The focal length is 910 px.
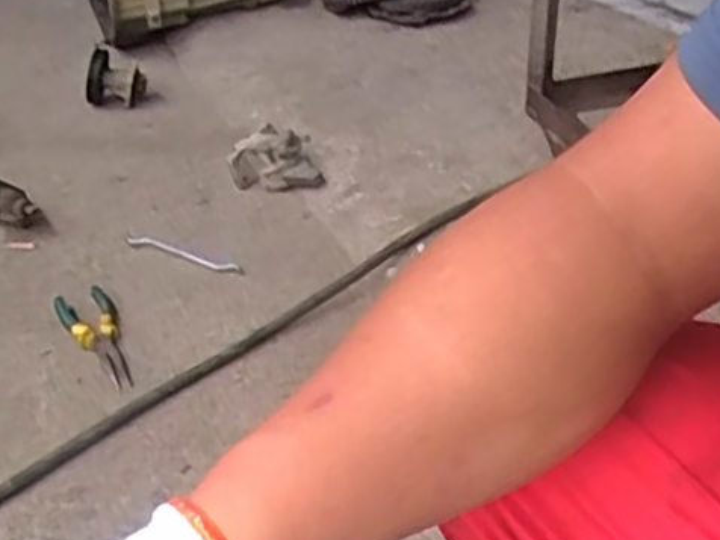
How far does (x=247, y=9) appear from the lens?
197.3 cm

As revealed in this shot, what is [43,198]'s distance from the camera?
4.632 ft

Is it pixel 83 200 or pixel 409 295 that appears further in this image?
pixel 83 200

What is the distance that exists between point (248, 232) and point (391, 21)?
2.392ft

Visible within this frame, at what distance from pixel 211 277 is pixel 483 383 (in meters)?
0.896

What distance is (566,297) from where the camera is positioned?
35.1cm

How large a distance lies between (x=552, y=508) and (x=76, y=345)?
31.08 inches

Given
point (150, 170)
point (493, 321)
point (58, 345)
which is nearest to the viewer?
point (493, 321)

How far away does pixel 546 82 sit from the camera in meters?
1.256

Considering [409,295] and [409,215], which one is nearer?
[409,295]

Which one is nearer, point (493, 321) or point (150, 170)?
point (493, 321)

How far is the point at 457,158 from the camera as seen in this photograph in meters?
1.372

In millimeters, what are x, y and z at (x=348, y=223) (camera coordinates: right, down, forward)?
(-17, -66, 1285)

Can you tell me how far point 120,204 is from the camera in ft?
4.513

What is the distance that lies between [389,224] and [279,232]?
169 millimetres

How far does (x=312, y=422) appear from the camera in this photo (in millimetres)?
330

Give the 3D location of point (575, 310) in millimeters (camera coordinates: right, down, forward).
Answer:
(81, 15, 352)

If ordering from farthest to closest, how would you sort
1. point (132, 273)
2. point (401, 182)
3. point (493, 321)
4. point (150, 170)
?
point (150, 170) > point (401, 182) > point (132, 273) > point (493, 321)

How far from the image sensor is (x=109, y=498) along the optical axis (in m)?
0.890

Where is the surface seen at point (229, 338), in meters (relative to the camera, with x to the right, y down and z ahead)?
(-0.157, 0.082, 1.088)

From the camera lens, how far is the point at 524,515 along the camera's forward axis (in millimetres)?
410

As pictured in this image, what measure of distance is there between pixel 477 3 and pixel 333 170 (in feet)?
2.496

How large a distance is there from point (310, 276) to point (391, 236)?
0.119 meters
